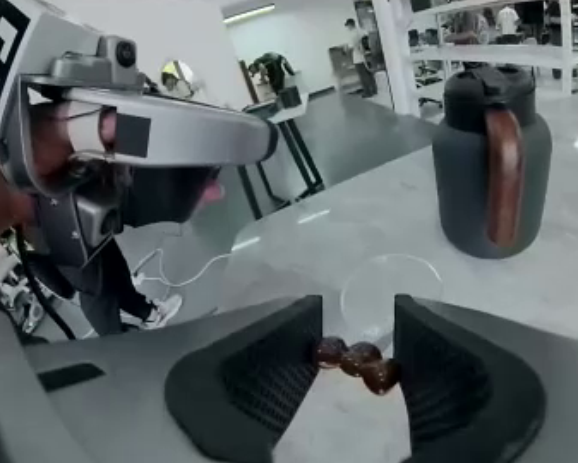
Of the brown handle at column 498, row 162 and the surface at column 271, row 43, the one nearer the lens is the brown handle at column 498, row 162.
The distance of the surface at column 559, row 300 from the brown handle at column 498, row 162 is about 18.8 centimetres.
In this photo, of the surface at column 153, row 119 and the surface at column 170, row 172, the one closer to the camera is the surface at column 153, row 119.
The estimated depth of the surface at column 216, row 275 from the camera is 182.8 centimetres.
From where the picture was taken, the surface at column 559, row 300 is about 18.0 centimetres away.
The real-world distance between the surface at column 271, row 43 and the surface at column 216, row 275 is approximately 491.1 centimetres.
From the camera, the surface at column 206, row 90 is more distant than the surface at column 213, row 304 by 158.8 centimetres.
